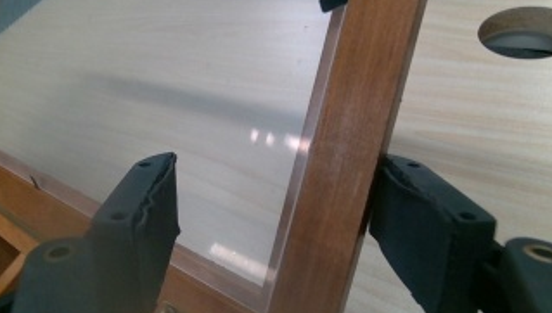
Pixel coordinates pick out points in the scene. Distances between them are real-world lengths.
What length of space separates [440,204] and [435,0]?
24.5 centimetres

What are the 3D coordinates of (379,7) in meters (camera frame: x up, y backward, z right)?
(0.033, -0.086, 0.023)

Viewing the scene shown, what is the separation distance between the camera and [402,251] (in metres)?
0.082

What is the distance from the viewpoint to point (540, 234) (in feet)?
0.534

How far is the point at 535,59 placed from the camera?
0.219 meters

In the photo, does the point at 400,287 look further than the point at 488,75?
No

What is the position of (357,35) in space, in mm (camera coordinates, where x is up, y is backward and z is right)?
(27, -87, 18)

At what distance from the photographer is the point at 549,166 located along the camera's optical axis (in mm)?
180

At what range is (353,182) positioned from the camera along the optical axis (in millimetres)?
85

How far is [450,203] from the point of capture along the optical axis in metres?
0.073

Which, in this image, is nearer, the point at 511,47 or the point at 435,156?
the point at 435,156

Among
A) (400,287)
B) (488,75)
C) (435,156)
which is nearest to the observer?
(400,287)

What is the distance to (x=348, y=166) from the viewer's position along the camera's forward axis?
0.279 ft

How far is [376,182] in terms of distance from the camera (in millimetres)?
87

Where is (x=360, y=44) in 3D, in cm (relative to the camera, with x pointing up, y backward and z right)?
(2.5, -8.7, 1.9)

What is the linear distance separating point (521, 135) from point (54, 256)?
20.6cm

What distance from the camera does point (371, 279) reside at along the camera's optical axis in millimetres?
166

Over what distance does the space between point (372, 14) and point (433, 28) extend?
0.194 m

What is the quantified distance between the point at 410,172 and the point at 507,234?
10.9cm

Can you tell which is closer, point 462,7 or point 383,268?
point 383,268

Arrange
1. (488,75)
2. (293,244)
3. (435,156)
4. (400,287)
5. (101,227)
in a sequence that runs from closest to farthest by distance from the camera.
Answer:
(101,227)
(293,244)
(400,287)
(435,156)
(488,75)

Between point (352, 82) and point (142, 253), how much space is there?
5.8 cm

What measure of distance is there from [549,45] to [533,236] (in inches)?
5.17
